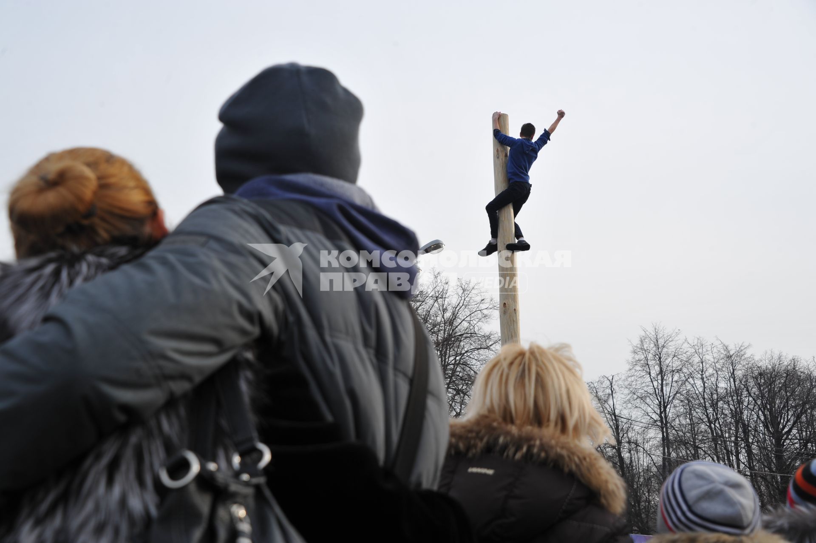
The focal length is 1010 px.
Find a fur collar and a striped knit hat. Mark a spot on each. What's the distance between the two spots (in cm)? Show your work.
Fur collar: pixel (539, 453), depth ≈ 204.5 cm
Striped knit hat: pixel (707, 501), depth ≈ 206.1 cm
Offset in the image plane ≈ 36.1 cm
Depth offset = 206.1 − 204.5 = 1.6 cm
Distance = √(offset in the image plane² + depth offset²) = √(36.1² + 1.6²) = 36.1 cm
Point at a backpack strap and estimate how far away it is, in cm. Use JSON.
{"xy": [414, 407], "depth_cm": 147.0}
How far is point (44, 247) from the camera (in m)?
1.324
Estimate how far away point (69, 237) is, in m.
1.327
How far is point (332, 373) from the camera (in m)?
1.350
